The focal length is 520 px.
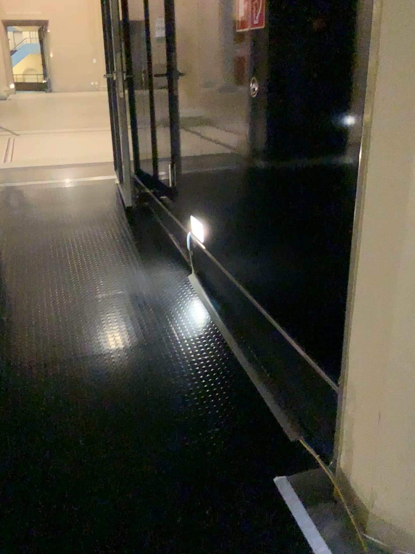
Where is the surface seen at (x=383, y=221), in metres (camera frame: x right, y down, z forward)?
(0.51, -0.16, 1.50)

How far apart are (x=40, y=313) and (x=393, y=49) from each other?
7.58ft

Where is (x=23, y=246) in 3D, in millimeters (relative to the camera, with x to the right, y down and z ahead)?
(-1376, -228, 3915)

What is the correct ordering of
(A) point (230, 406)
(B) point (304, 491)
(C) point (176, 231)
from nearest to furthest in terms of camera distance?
(B) point (304, 491)
(A) point (230, 406)
(C) point (176, 231)

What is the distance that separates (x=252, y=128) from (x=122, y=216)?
2431 millimetres

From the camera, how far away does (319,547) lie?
166 cm

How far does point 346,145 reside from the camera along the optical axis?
5.25 ft

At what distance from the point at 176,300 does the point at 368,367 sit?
158 cm

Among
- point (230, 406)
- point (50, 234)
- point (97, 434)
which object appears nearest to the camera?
point (97, 434)

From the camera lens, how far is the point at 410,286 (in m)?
1.45

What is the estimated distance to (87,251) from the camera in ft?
12.5

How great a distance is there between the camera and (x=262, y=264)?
2345 mm

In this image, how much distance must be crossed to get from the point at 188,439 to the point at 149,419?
20cm

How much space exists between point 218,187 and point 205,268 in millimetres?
713

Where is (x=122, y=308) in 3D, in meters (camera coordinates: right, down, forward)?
(-0.49, 0.18, 3.02)

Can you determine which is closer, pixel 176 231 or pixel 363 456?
pixel 363 456

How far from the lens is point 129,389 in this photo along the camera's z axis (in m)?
2.35

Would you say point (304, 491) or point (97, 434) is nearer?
point (304, 491)

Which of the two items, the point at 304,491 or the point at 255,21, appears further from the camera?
the point at 255,21

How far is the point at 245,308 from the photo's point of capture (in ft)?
8.82

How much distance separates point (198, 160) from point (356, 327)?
2882mm

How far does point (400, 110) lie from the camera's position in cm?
135

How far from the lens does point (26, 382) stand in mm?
2405
